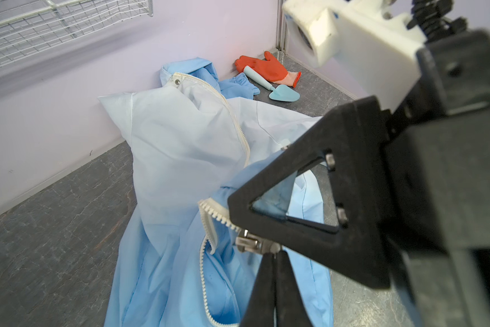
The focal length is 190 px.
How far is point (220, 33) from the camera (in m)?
0.550
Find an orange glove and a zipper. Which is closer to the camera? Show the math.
Orange glove: pixel (269, 67), depth ~ 61.0 cm
Zipper: pixel (177, 74), depth ~ 40.4 cm
Depths: 40.4 < 61.0
Answer: zipper
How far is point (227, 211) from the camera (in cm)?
11.2
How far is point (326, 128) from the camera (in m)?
0.073
